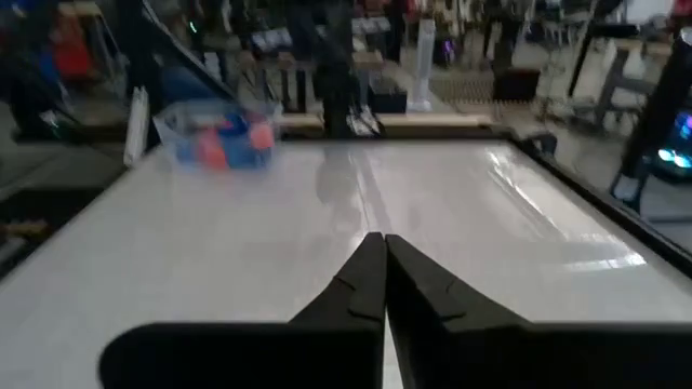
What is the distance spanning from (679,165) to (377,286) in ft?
11.319

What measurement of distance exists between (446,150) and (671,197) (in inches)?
101.21

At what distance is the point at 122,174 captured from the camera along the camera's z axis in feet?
1.891

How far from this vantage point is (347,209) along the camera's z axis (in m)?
0.495

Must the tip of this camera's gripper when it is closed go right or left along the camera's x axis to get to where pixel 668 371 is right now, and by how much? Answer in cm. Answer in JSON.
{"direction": "right", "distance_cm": 2.3}

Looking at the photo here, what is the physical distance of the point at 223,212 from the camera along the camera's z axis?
0.478 m

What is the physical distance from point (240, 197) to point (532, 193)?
1.461 ft

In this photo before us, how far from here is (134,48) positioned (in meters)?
0.625

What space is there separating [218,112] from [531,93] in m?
3.791

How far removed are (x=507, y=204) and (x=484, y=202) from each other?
3.2 cm

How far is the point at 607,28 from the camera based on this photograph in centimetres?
320.1

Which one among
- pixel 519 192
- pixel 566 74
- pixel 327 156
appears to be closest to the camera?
pixel 519 192

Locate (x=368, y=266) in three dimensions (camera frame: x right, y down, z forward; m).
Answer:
(0.006, 0.017, 0.082)

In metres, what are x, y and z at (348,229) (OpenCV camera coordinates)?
(0.007, 0.046, 0.451)

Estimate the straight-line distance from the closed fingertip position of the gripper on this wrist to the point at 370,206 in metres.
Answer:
0.394

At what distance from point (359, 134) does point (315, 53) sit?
0.308 metres

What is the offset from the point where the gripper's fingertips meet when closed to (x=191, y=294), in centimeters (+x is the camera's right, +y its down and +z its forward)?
(-15.9, 8.1, 23.6)

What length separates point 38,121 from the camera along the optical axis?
694 mm

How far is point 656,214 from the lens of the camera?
2142mm

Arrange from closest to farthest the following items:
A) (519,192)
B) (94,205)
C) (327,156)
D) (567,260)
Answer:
(567,260), (94,205), (519,192), (327,156)

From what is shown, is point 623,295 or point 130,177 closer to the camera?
point 623,295

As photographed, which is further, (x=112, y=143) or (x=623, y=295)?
(x=112, y=143)

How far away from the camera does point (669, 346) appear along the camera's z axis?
35 mm

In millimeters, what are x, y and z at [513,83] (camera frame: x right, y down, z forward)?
(1744, -1128, 3608)

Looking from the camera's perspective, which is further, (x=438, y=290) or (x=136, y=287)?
(x=136, y=287)

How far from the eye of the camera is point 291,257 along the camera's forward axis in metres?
0.398

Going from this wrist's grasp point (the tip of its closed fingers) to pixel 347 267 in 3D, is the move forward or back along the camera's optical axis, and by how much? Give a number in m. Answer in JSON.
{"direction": "back", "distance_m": 0.027}
